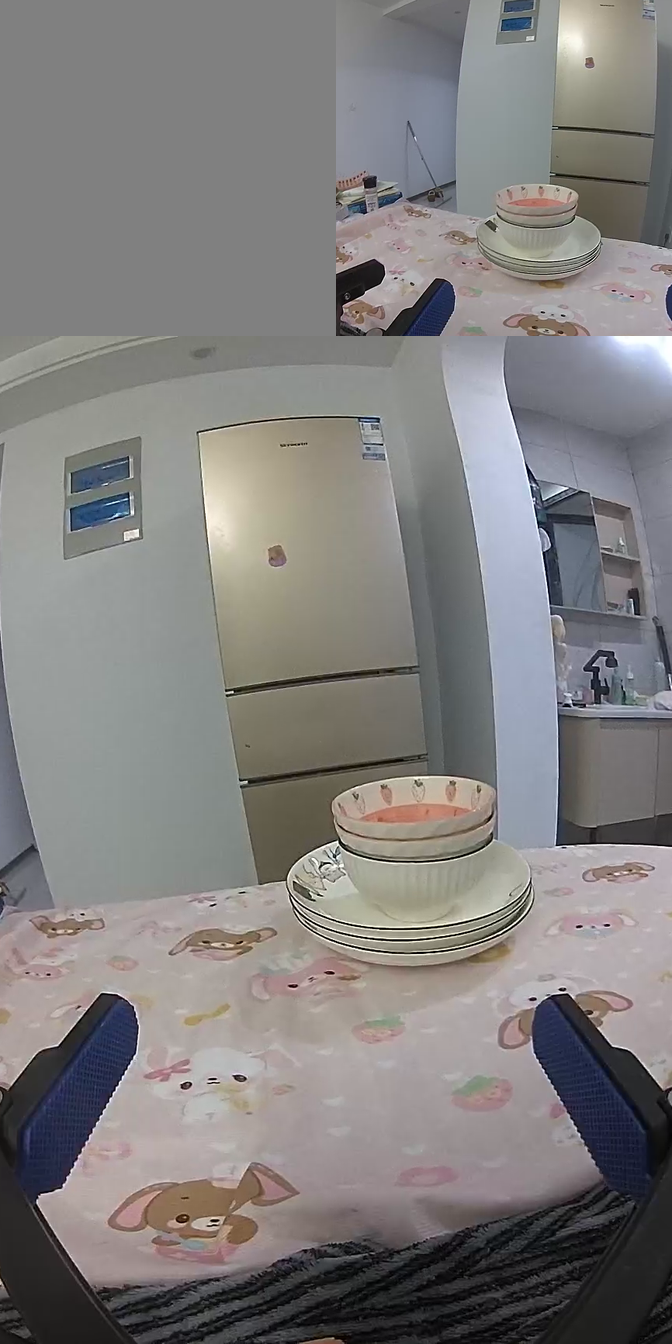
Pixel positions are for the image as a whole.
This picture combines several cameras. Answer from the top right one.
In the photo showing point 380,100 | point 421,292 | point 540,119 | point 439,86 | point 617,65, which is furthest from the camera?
point 439,86

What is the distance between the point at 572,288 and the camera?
31.2 centimetres

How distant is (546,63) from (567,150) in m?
0.86

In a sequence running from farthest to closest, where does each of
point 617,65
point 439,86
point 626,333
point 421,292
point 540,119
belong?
1. point 439,86
2. point 540,119
3. point 617,65
4. point 421,292
5. point 626,333

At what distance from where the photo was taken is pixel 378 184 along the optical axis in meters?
0.74

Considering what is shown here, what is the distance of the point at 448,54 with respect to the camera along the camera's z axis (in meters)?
3.66

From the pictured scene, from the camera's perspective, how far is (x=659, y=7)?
1.36m

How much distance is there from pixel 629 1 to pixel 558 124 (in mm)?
825

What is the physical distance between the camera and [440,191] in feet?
11.76

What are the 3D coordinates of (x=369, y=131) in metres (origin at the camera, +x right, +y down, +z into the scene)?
(-1.586, -0.473, 2.617)

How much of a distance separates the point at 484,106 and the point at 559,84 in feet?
2.88

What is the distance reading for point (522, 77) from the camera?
1.85m

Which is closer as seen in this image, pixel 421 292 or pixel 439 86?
pixel 421 292

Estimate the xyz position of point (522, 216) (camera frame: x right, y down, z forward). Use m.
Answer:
(0.023, 0.064, 0.325)

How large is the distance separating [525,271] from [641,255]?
9.70 inches

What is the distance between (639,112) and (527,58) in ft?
3.41

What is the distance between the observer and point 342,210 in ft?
1.73

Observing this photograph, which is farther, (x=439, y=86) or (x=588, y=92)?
(x=439, y=86)

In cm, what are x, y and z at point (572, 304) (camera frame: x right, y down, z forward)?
(8.2, 17.3, 27.4)

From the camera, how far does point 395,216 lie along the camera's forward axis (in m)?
0.60

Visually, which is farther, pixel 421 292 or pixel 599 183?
pixel 599 183

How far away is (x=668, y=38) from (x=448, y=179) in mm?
3546

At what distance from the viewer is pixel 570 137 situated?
1254 mm
